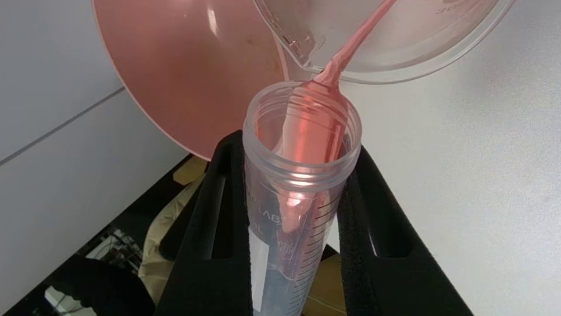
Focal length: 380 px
What's the z-distance of the spot at (524, 313) from the camera (cm)?
Answer:
29.1
is the spot at (275, 50) more distant from the lens than the spot at (396, 217)
Reply YES or NO.
Answer:
YES
If I'm looking through this camera, how far away is the spot at (315, 190) (cm)?
Answer:
10.0
